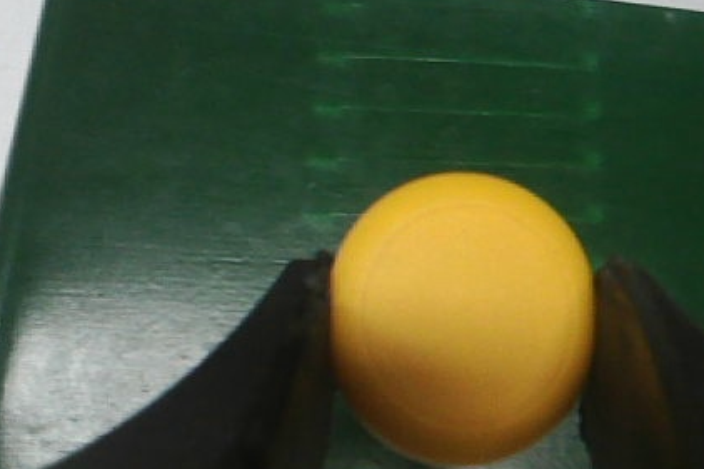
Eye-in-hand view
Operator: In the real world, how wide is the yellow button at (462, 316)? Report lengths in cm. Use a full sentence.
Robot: The yellow button at (462, 316) is approximately 3.7 centimetres in width.
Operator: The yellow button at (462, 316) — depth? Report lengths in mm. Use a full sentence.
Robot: The yellow button at (462, 316) appears at a camera distance of 111 millimetres.
